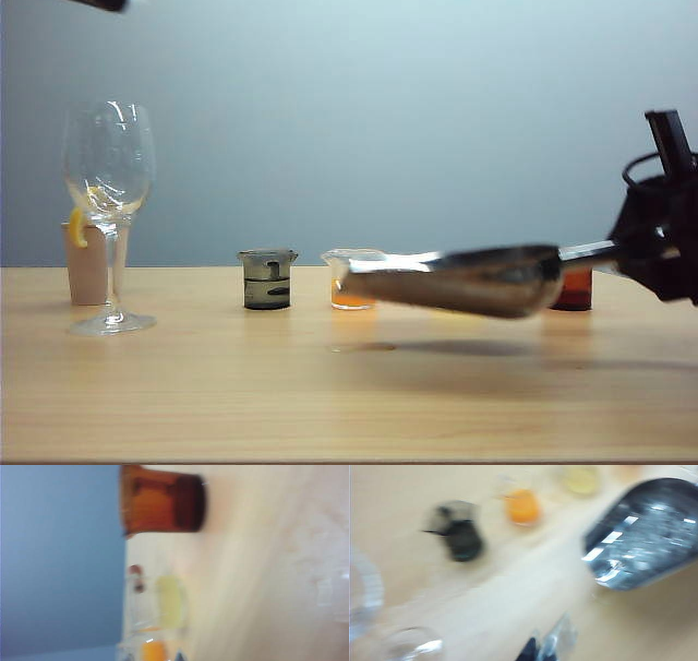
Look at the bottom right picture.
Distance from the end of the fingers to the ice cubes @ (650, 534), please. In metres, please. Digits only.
0.268

